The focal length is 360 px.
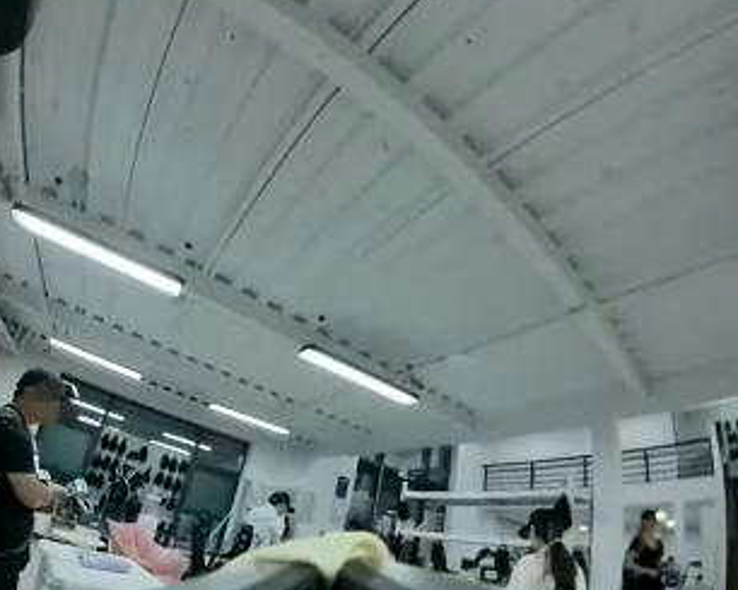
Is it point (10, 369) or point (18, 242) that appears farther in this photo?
point (10, 369)

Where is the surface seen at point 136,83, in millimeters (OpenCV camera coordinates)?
(-1075, -1078, 1503)

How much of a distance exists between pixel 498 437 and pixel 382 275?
2.588 metres

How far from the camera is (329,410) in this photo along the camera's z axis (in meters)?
4.863

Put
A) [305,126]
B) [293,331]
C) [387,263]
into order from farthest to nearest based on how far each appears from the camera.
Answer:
1. [293,331]
2. [387,263]
3. [305,126]

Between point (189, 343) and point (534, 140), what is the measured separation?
12.186 ft

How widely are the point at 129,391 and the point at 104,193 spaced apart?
13.942ft

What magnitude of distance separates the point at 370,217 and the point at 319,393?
114.58 inches

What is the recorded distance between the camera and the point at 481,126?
1.547m

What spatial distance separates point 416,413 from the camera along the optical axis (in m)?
4.425

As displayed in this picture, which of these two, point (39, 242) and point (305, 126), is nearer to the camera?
point (305, 126)

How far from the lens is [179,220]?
7.375ft

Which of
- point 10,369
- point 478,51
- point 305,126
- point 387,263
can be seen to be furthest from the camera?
point 10,369

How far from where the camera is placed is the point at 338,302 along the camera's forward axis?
277.4 centimetres

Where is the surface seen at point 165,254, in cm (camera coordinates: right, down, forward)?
(-151.3, -35.9, 252.9)

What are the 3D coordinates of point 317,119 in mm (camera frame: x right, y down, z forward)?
(-225, -814, 1639)

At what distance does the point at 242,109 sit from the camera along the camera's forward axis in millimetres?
1625

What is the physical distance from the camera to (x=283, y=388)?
4456mm

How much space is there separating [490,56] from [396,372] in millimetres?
2831

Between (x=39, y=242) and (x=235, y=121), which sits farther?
(x=39, y=242)

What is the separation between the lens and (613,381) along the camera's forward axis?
2.989 metres

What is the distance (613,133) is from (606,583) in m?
3.203

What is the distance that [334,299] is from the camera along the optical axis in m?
2.750
